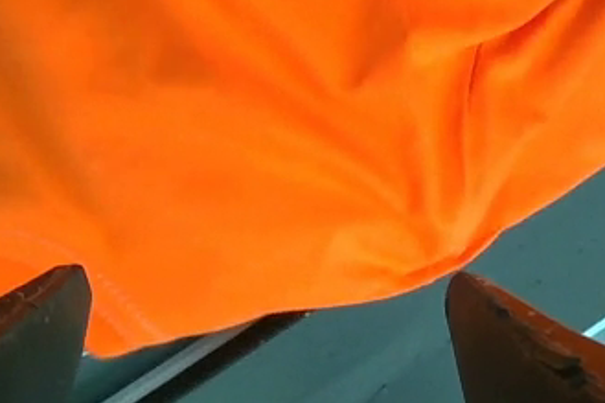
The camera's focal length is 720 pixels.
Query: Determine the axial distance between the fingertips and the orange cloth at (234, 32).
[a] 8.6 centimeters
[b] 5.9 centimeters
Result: a
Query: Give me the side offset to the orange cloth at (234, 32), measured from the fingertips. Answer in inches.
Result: left: 0.4 inches
